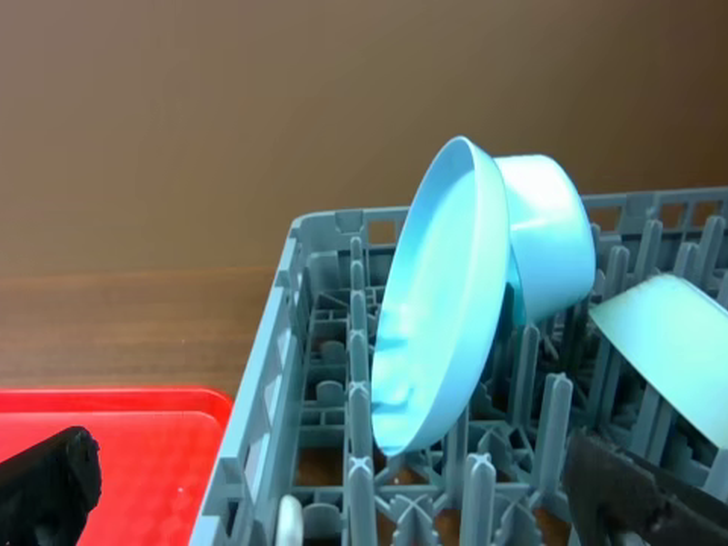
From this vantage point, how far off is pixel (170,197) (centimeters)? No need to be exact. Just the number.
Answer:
60
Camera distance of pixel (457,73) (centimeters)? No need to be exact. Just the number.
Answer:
55
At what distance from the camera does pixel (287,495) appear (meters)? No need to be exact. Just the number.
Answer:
0.29
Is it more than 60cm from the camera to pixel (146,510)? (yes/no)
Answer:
no
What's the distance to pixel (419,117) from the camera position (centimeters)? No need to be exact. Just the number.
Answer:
56
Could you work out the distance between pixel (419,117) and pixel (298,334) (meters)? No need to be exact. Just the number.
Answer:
0.31
